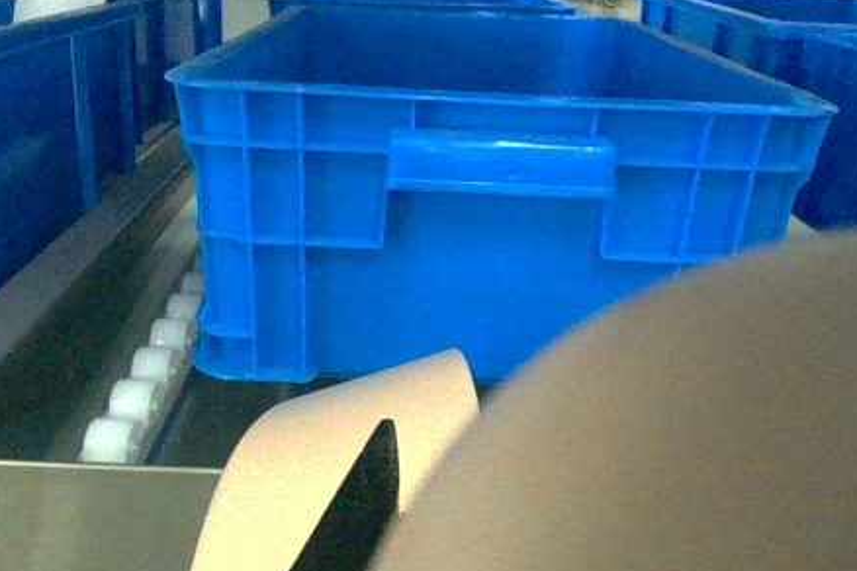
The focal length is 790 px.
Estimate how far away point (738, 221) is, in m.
0.38
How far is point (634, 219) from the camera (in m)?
0.38
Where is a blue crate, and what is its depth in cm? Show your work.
Location: (470, 186)
Opposite edges: (199, 195), (796, 189)
Apparent span = sqrt((796 - 199)^2 + (195 - 189)^2) = 597 px
Actual span ≈ 28.6 cm
Depth = focal length * actual span / apparent span = 790 * 28.6 / 597 = 37.8 cm
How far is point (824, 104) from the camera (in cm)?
36.7
